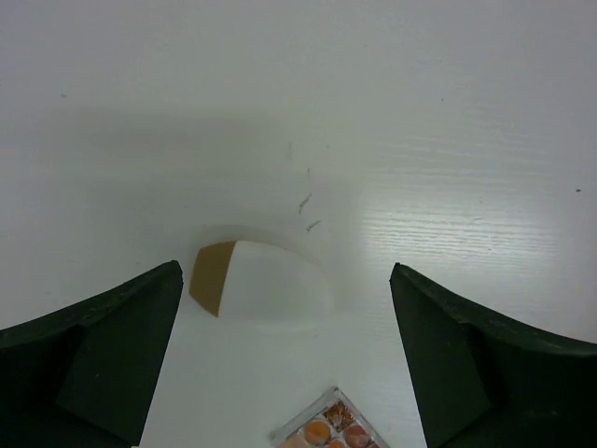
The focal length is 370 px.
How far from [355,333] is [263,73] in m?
0.196

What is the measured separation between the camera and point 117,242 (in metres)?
0.268

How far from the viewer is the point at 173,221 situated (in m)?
0.265

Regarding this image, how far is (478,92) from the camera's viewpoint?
9.81 inches

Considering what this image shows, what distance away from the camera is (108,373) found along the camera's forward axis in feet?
0.310

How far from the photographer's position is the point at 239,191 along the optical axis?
0.858 feet

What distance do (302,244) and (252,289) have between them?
0.048m

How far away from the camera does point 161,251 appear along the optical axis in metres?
0.267

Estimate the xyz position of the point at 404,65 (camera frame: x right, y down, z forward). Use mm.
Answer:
(71, -109, 250)

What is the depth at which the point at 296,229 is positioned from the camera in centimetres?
26.1

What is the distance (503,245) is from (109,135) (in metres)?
0.292

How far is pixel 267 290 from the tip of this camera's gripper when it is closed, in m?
0.106

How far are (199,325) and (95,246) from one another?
3.80 inches

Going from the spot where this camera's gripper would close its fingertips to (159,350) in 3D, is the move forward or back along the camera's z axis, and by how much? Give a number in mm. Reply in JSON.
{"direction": "back", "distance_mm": 22}

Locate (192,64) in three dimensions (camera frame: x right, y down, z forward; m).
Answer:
(-0.078, -0.113, 0.257)

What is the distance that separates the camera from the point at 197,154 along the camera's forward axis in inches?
10.29

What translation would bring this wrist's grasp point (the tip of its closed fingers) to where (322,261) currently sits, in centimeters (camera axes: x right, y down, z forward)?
(2.1, 0.8, 11.3)

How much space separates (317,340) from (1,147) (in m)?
0.273

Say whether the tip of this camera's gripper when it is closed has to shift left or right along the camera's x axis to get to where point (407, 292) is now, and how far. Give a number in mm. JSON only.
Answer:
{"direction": "right", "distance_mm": 44}

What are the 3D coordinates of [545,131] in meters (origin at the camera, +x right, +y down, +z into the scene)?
(0.167, -0.064, 0.249)

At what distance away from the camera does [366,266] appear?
10.26 inches

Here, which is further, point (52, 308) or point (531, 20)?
point (52, 308)

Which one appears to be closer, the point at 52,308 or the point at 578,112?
the point at 578,112

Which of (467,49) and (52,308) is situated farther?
(52,308)
